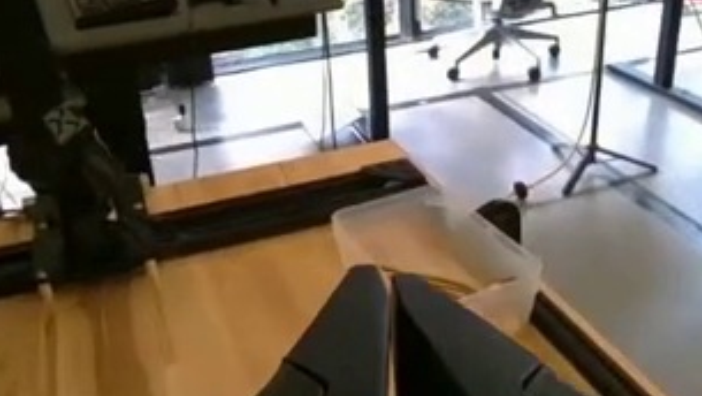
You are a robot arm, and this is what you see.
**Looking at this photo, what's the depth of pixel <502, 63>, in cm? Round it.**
Its depth is about 370 cm.

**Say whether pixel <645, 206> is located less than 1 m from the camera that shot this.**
No

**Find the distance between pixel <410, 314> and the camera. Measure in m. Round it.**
It's 0.09 m away.

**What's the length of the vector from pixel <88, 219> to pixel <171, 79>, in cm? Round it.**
Looks like 294 cm.

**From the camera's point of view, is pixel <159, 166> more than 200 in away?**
No

